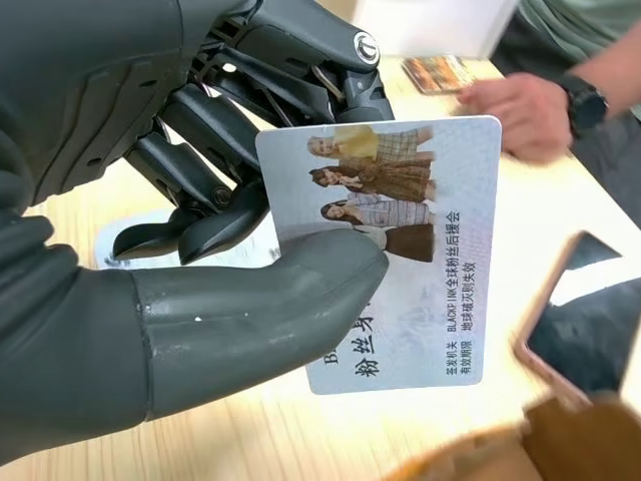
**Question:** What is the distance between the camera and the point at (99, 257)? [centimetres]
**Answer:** 28.4 cm from the camera.

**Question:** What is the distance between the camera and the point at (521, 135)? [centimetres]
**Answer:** 44.3 cm from the camera.

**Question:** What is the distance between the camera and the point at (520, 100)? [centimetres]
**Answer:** 43.4 cm from the camera.

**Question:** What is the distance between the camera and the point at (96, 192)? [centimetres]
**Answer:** 31.0 cm from the camera.

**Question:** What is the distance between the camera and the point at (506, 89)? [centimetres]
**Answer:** 43.8 cm from the camera.

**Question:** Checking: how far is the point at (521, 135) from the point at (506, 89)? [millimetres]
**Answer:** Approximately 50 mm.

